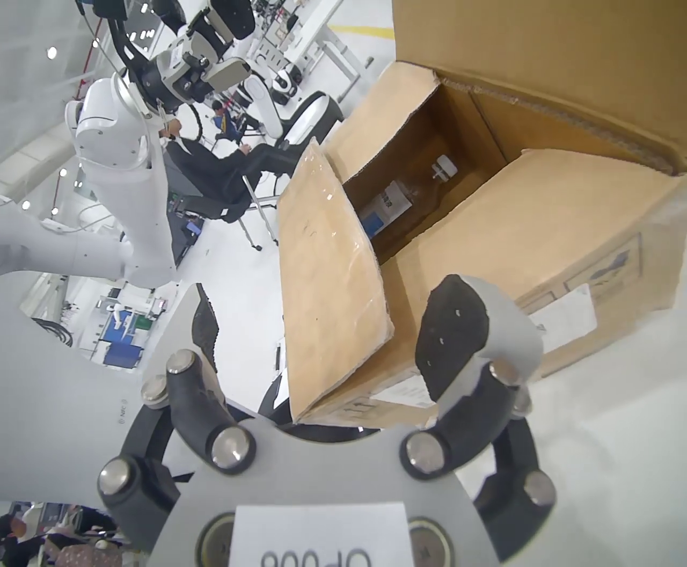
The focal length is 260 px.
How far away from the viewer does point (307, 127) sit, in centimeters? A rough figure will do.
204 centimeters.
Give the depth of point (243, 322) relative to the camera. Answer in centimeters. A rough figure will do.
220 centimeters.
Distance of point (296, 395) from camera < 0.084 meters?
No.
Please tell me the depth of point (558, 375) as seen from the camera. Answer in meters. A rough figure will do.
0.20 meters.
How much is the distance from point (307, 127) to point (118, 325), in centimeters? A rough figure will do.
406 centimeters.
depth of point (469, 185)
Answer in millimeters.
322 millimeters.
